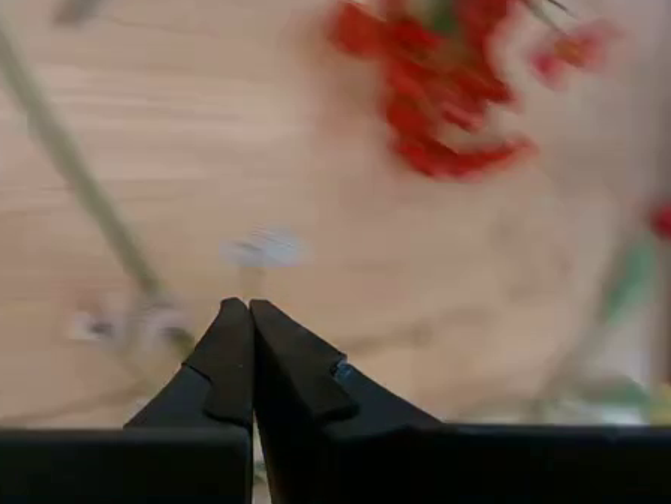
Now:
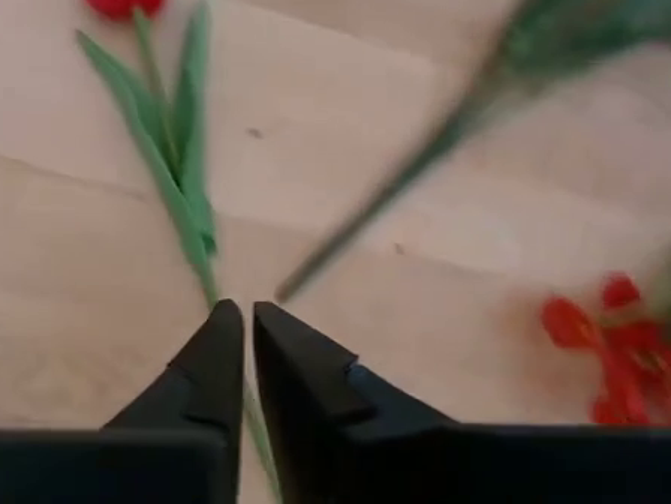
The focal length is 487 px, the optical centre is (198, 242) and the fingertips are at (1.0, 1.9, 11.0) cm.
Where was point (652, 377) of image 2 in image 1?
[429, 71]
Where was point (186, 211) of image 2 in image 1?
out of view
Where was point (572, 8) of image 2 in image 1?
out of view
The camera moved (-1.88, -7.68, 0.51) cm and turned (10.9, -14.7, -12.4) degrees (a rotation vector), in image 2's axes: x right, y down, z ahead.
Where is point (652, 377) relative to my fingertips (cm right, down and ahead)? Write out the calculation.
Match in image 1: (429, 71)
Lens distortion: small
Corrected for the turn = (429, 71) rotated by (-10.9, 14.7, 12.4) degrees = (620, 223)
Shift in y = 223 − 377 = -154 px
Pixels from centre = 223 − 242 = -19 px
Depth = (focal length × move down − pixels from centre × move ahead) ÷ shift = (487 × (-7.68) − (-19) × 0.51) ÷ (-154) = (-3740.16 − (-9.69)) ÷ (-154) = -3730.47 ÷ (-154) = 24.2 cm
Right of the camera ≈ 22.8 cm
Down from the camera ≈ 6.8 cm
Offset = (right, down, depth) − fingertips = (22.8, 6.8, 24.2) − (1.0, 1.9, 11.0) = (21.8, 4.9, 13.2) cm
Would closing now pinch that exact spot? no
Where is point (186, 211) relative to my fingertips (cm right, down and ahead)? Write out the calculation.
Match in image 1: out of view, so can't triangulate
Depth ≈ 19.3 cm
Right of the camera = (x − centre x) × depth ÷ focal length = (186 − 198) × 19.3 ÷ 487 = -0.5 cm
Down from the camera = (y − centre y) × depth ÷ focal length = (211 − 242) × 19.3 ÷ 487 = -1.2 cm
Offset = (right, down, depth) − fingertips = (-0.5, -1.2, 19.3) − (1.0, 1.9, 11.0) = (-1.5, -3.1, 8.3) cm
Would closing now pinch that exact spot? no
